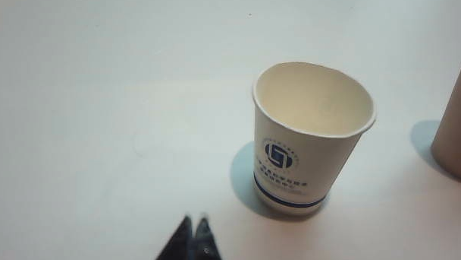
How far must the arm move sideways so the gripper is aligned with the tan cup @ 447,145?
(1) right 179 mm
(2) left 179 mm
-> 1
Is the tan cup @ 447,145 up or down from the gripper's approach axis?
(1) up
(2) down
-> 2
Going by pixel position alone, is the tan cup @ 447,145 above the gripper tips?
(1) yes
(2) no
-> 1
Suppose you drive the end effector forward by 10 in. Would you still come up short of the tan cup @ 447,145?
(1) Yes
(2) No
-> 2
